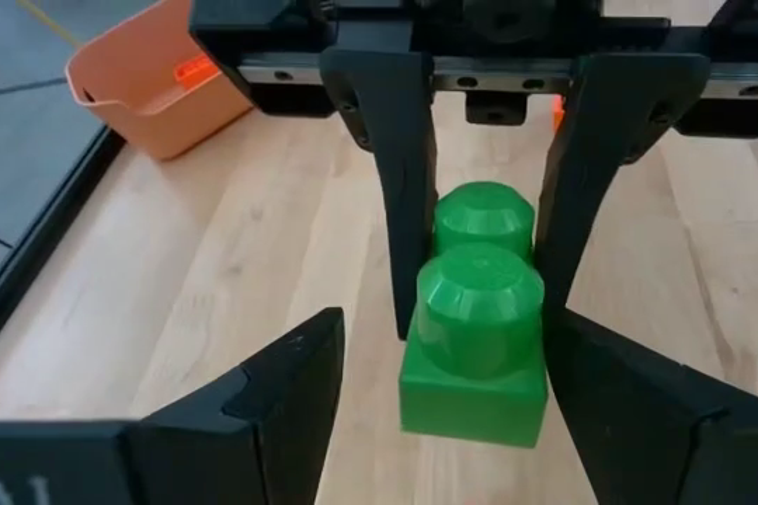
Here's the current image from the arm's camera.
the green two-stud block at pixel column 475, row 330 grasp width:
2.6cm
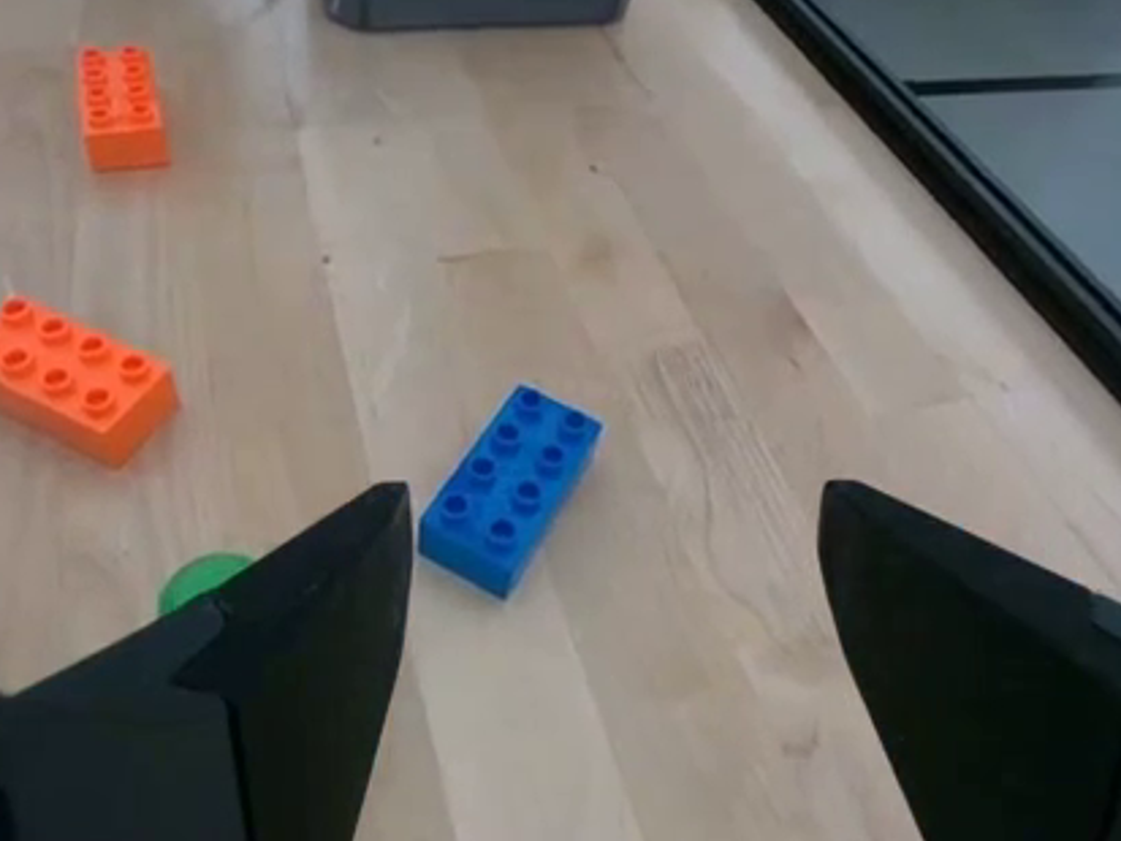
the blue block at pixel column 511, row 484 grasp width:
3.2cm
